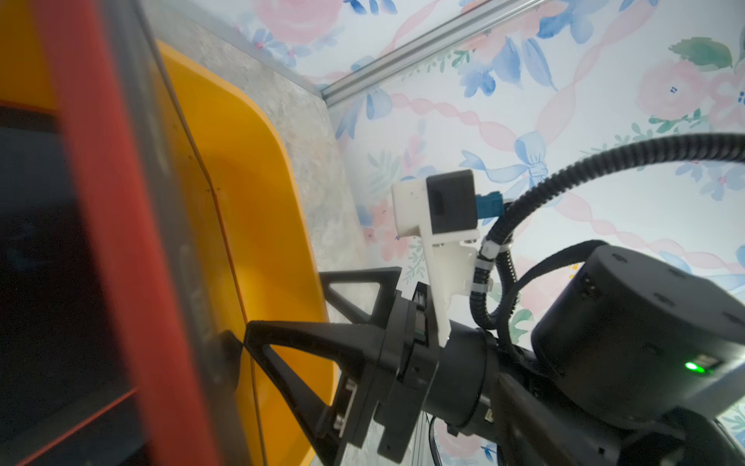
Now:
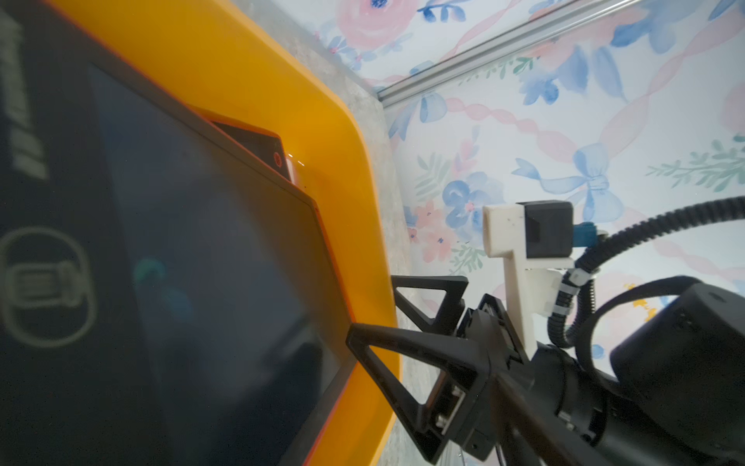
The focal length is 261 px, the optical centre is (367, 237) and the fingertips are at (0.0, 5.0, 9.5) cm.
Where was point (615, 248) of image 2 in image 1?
[519, 215]
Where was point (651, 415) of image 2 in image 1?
[565, 391]
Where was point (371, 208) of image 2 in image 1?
[291, 198]
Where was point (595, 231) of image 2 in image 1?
[501, 200]
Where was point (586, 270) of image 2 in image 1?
[496, 242]
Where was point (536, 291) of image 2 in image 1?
[451, 270]
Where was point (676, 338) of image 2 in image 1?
[582, 306]
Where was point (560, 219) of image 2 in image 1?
[462, 189]
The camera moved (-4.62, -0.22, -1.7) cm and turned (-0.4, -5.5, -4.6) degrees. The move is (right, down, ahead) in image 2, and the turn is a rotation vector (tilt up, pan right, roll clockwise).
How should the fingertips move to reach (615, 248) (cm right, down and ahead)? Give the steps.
In image 1: (519, 215)
Lens distortion: small
Corrected for the turn = (519, 215) rotated by (0.4, 5.5, 4.6) degrees = (556, 226)
Parallax in x = 556 - 615 = -59 px
Pixels from centre = 556 - 367 = 189 px
Depth = (focal length * move right - pixels from centre * move ahead) / parallax = (261 * (-4.62) - 189 * (-1.7)) / (-59) = (-1205.82 - (-321.3)) / (-59) = -884.52 / (-59) = 15.0 cm
Right of the camera = (x - centre x) * depth / focal length = (615 - 367) * 15.0 / 261 = 14.3 cm
Down from the camera = (y - centre y) * depth / focal length = (248 - 237) * 15.0 / 261 = 0.6 cm
From the fingertips = (right, down, depth) - fingertips = (14.3, 0.6, 15.0) - (0.0, 5.0, 9.5) = (14.3, -4.4, 5.5) cm
Between the fingers? no
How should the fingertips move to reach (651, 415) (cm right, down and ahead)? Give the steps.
In image 1: (565, 391)
Lens distortion: small
Corrected for the turn = (565, 391) rotated by (0.4, 5.5, 4.6) degrees = (592, 418)
Parallax in x = 592 - 651 = -59 px
Pixels from centre = 592 - 367 = 225 px
Depth = (focal length * move right - pixels from centre * move ahead) / parallax = (261 * (-4.62) - 225 * (-1.7)) / (-59) = (-1205.82 - (-382.5)) / (-59) = -823.32 / (-59) = 14.0 cm
Right of the camera ≈ 15.3 cm
Down from the camera ≈ 8.9 cm
From the fingertips = (right, down, depth) - fingertips = (15.3, 8.9, 14.0) - (0.0, 5.0, 9.5) = (15.3, 3.9, 4.5) cm
Between the fingers? no
